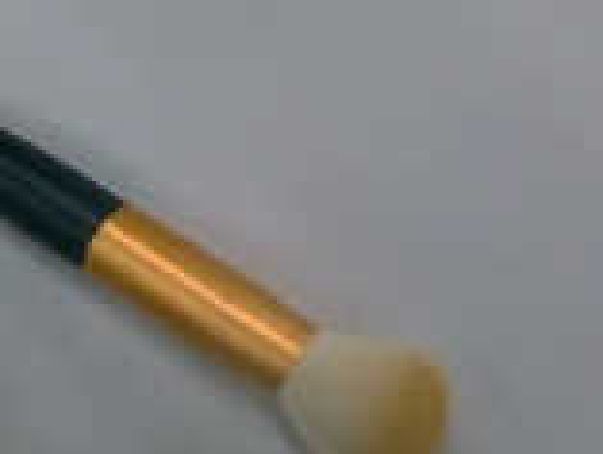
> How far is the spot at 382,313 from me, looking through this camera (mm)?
approximately 177mm
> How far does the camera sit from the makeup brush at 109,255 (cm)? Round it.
approximately 16cm
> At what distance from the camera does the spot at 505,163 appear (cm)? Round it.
approximately 19cm
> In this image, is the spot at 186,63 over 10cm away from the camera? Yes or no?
yes
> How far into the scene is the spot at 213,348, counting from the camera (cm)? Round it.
approximately 16cm
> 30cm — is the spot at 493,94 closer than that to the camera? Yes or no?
yes
